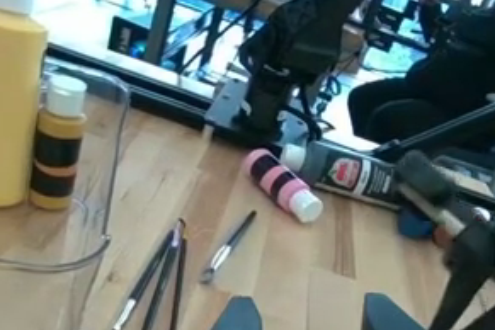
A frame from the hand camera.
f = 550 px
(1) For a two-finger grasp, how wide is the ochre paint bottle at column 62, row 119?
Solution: Roughly 1.2 inches
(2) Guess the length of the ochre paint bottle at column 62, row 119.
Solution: Roughly 4.0 inches
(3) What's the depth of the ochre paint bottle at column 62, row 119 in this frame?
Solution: Roughly 15.8 inches
